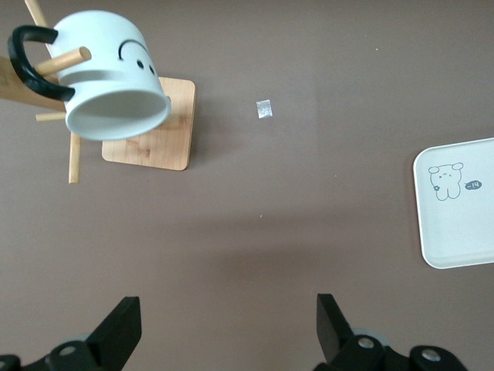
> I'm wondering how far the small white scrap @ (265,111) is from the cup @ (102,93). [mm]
344mm
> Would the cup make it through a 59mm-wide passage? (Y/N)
N
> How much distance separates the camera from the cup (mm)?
226mm
